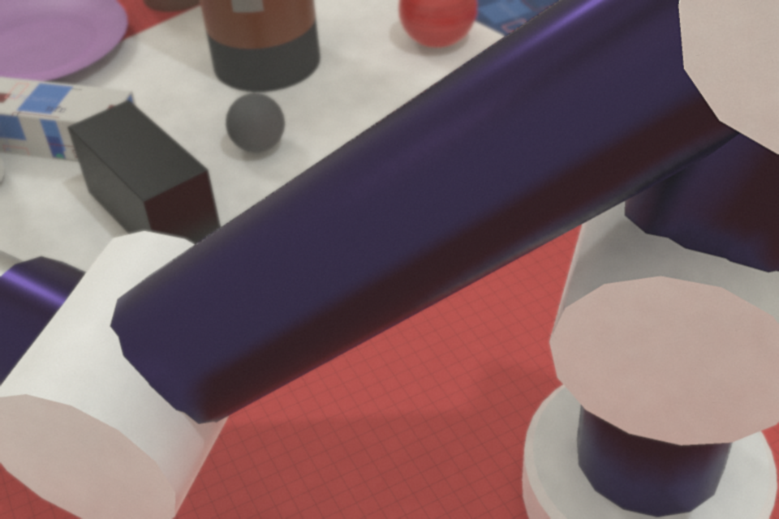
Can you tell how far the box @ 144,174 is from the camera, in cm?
approximately 64.3 centimetres

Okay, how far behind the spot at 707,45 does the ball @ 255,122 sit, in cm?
approximately 42.8 centimetres

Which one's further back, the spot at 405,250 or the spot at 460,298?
the spot at 460,298

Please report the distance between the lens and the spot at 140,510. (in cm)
approximately 44.4 centimetres

